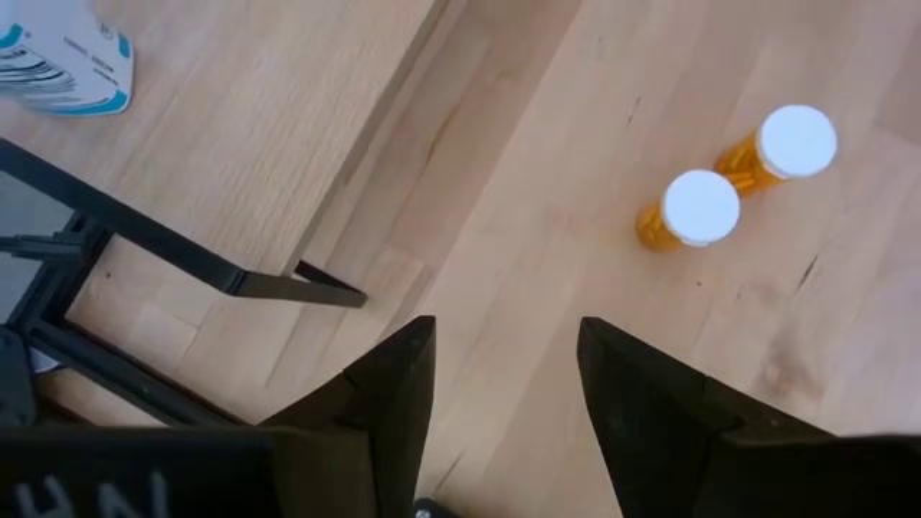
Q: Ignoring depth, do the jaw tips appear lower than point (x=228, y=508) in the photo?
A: no
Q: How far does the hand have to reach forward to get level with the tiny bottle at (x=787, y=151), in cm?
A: 19 cm
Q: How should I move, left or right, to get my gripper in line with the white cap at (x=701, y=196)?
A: right
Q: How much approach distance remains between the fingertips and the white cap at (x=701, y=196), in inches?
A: 7 in
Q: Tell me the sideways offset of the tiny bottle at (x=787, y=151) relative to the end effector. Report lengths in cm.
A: right by 18 cm
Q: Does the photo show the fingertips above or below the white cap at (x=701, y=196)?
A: below
